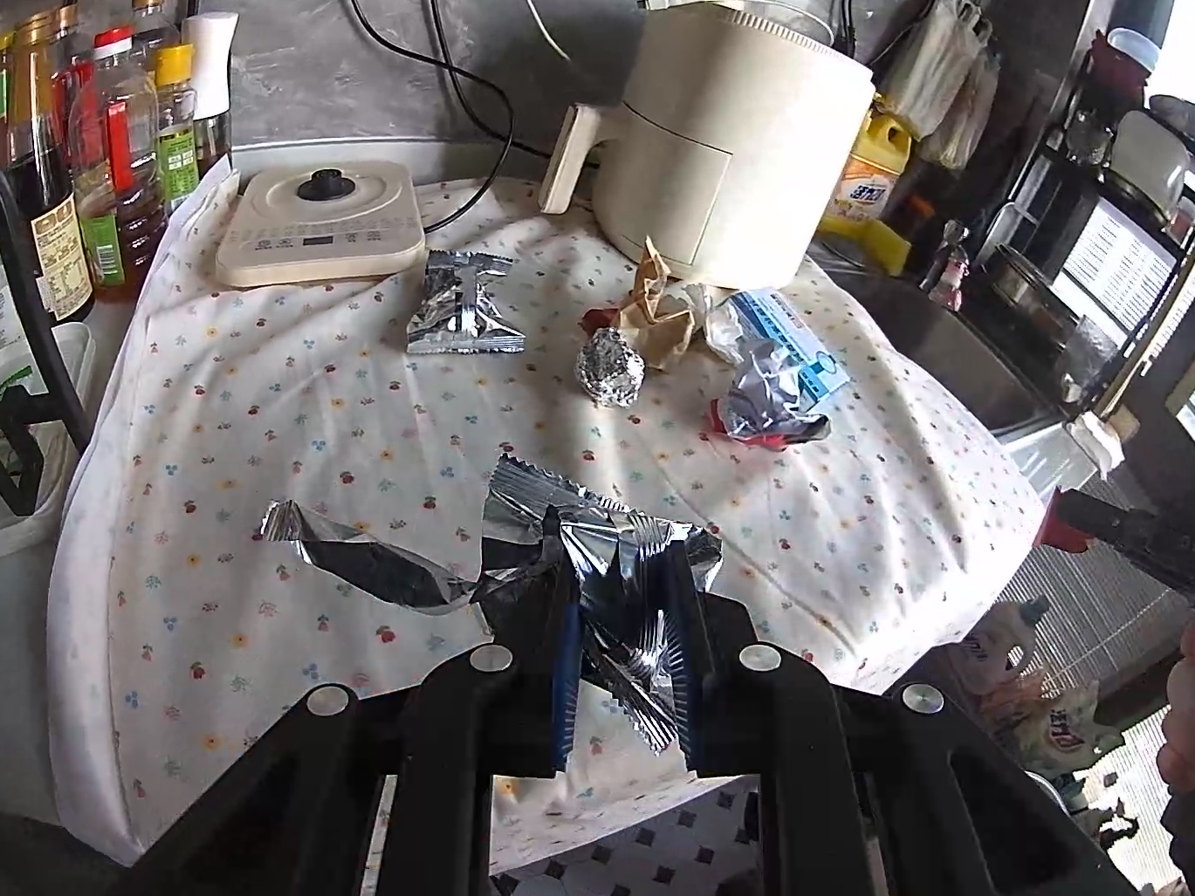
Input: In terms of depth, which comes first from the camera: the crumpled silver foil wrapper or the silver packet?
Output: the crumpled silver foil wrapper
Input: In terms of depth, which comes first from the camera: the flowered cloth or the cream air fryer?
Output: the flowered cloth
Input: Check whether the foil ball measures more than 5 centimeters from side to side. Yes or no?
Output: no
Input: Please tell me the depth of the flat cream cooker as seen from the camera. (Unit: cm)
Output: 35.4 centimeters
